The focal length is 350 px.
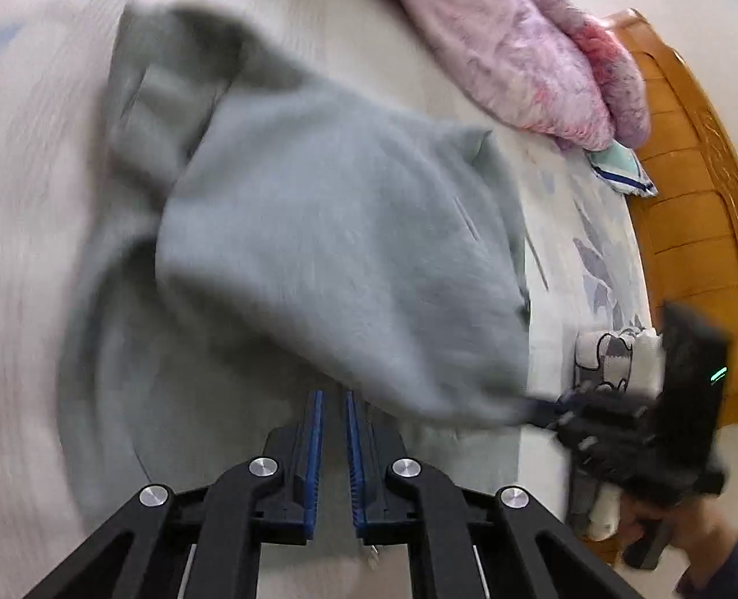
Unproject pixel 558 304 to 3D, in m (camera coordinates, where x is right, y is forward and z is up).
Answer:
(0.290, 0.484, -0.005)

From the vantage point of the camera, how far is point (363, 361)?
0.183 meters

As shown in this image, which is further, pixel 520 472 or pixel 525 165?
pixel 525 165

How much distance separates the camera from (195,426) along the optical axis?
0.180 metres

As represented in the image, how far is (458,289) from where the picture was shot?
0.225 metres

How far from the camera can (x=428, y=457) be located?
0.273 metres

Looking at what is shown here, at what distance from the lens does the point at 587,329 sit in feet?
1.788

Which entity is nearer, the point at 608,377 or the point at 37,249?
the point at 37,249

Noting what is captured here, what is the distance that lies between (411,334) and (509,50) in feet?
1.818

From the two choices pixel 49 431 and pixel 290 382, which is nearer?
pixel 49 431

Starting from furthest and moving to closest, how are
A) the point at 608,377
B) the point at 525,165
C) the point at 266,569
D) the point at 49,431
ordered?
the point at 525,165 → the point at 608,377 → the point at 266,569 → the point at 49,431

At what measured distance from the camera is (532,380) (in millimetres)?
401

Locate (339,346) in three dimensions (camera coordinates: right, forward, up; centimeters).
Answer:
(-1.5, 18.0, -2.4)

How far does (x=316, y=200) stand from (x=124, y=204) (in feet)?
0.398

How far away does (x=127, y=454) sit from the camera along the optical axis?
153 millimetres

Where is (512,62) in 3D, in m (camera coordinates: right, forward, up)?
(0.251, 0.458, 0.396)

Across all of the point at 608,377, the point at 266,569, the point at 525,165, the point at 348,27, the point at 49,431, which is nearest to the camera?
the point at 49,431

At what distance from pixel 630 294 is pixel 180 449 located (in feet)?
3.592

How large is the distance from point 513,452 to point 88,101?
0.530 m

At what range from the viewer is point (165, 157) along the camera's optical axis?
0.189 m

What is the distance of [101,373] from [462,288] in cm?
22.9

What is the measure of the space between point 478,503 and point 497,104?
0.582 metres

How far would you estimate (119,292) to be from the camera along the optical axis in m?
0.167
